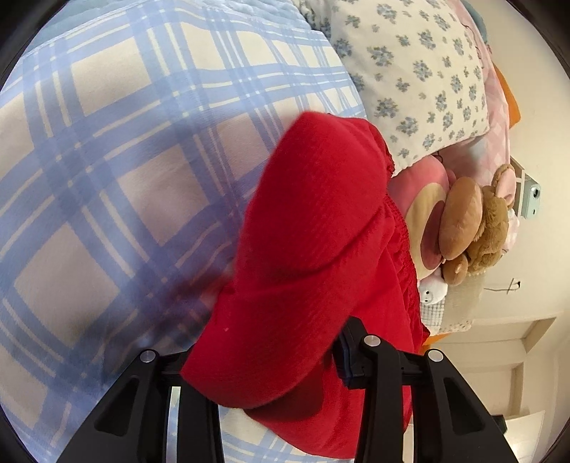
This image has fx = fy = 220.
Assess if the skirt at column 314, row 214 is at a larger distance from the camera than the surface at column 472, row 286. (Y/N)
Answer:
N.
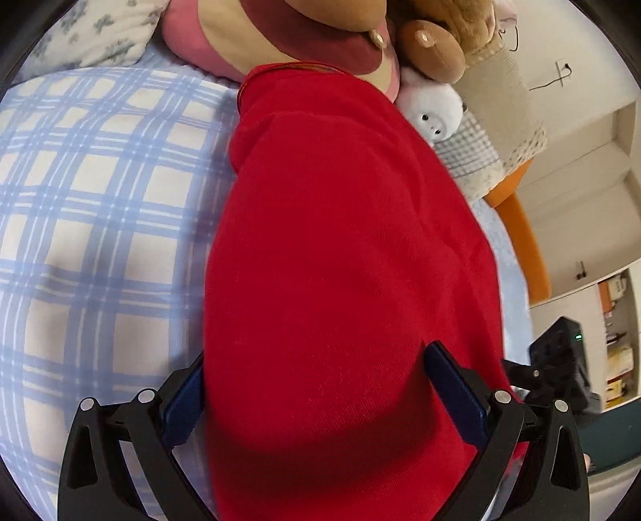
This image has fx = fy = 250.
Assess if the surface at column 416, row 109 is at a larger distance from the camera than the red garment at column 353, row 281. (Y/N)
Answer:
Y.
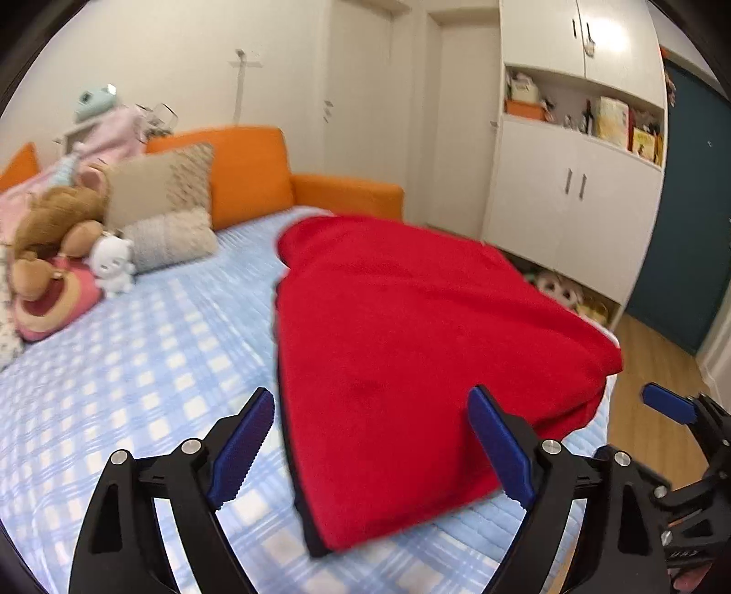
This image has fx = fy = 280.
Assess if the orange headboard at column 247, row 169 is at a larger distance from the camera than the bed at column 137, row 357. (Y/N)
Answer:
Y.
